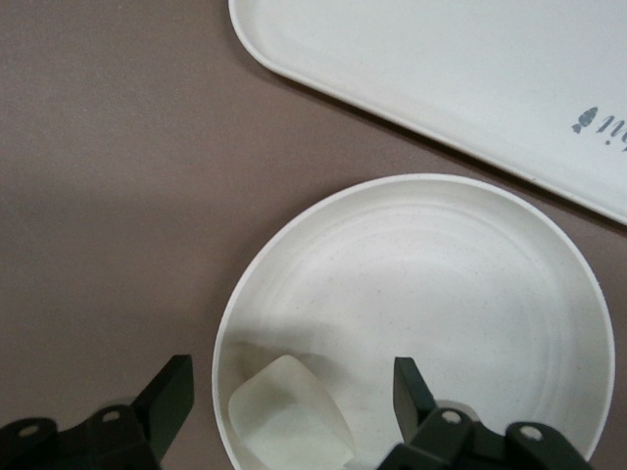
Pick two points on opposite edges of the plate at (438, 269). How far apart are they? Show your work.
Real size: about 19.0 cm
Opposite edges: (218, 330), (606, 309)
Apparent size = sqrt((606 - 218)^2 + (330 - 309)^2) = 389 px
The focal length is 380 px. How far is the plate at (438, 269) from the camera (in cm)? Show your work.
Distance = focal length * real size / apparent size = 380 * 19.0 / 389 = 18.6 cm
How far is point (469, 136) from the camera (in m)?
0.198
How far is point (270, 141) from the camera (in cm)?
19.4
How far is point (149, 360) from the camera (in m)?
0.200
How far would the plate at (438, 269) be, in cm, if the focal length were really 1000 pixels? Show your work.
Distance = focal length * real size / apparent size = 1000 * 19.0 / 389 = 48.8 cm
